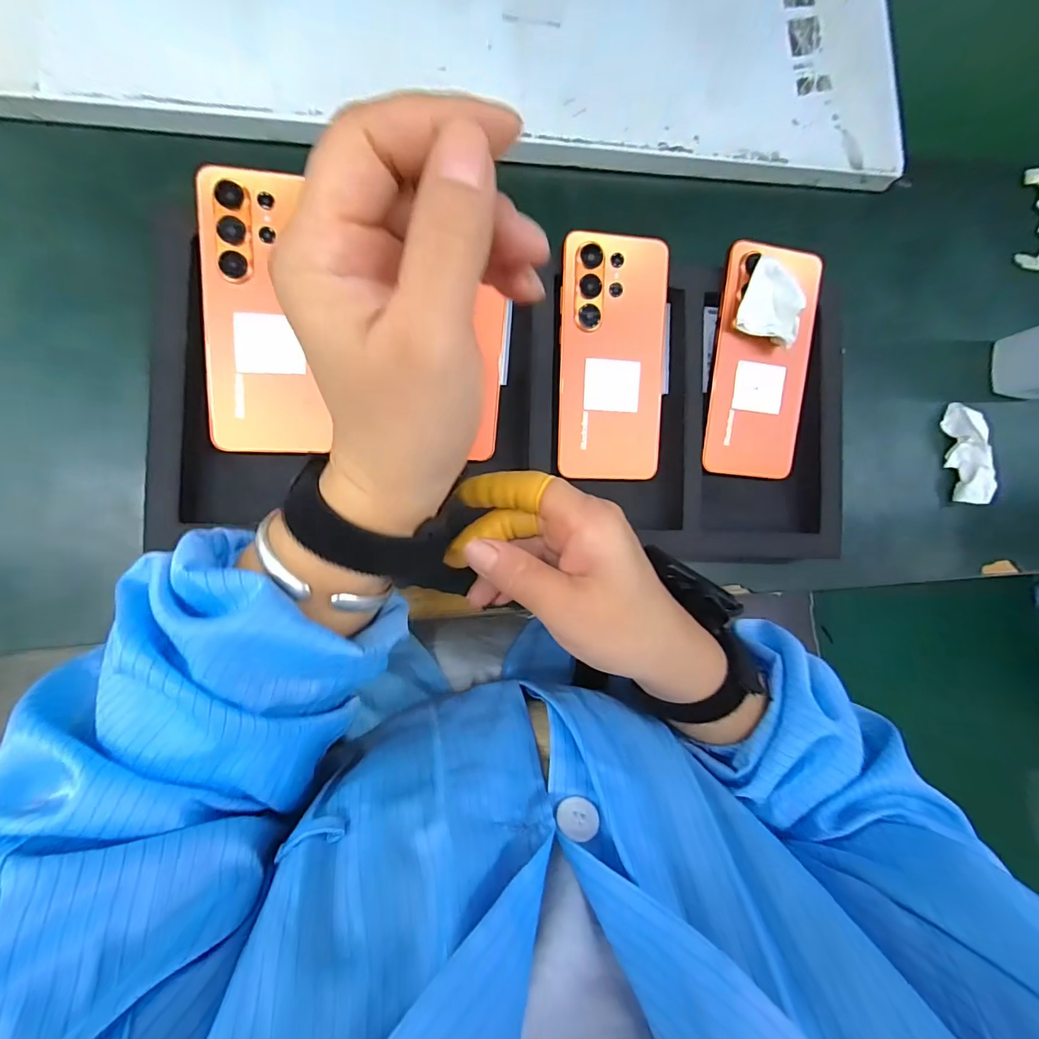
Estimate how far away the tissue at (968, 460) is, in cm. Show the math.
Opposite edges: (959, 403), (975, 505)
Actual span parallel to the image plane ≈ 9.2 cm
Apparent span = √((975 - 959)² + (505 - 403)²) = 103 px
Focal length ≈ 470 px
Depth = focal length · actual span / apparent span = 470 · 9.2 / 103 = 42.0 cm
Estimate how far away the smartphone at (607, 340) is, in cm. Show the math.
Opposite edges: (614, 233), (610, 480)
Actual span parallel to the image plane ≈ 17.8 cm
Apparent span = √((614 - 610)² + (480 - 233)²) = 247 px
Depth = focal length · actual span / apparent span = 470 · 17.8 / 247 = 33.9 cm
